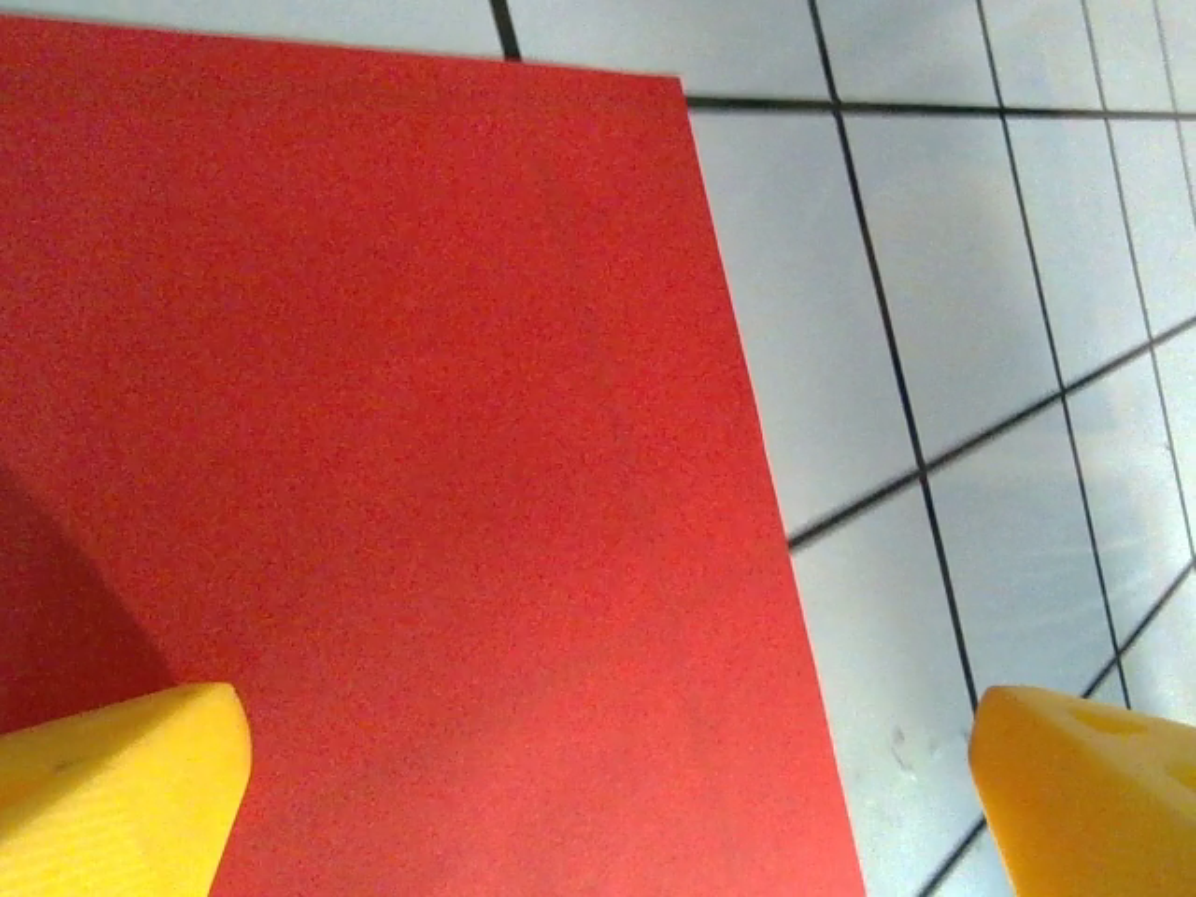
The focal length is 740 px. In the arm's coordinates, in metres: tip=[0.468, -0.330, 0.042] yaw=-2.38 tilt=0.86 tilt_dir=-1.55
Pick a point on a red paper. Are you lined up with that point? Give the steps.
Red paper: at (376, 451)
Where the gripper would land if lowered straight down: (481, 685)
Error right in the image ≈ -0.019 m
Error up in the image ≈ 0.036 m
Image right, in the arm's axes = (cos(yaw), sin(yaw)) = (cos(-2.38), sin(-2.38)) = (-0.724, -0.690)
Image up, in the arm's axes = (-sin(yaw), cos(yaw)) = (0.690, -0.724)
Move = error right × image right + error up × image up = -0.019 × (-0.724, -0.690) + 0.036 × (0.690, -0.724) = (0.039, -0.013) m
Goal = tip + move = (0.468, -0.330) + (0.039, -0.013) = (0.507, -0.343) m
Distance to move = √(0.039² + (-0.013)²) = 0.041 m
Lined up (within 0.02 m)? 0.041 ≥ 0.02, so no
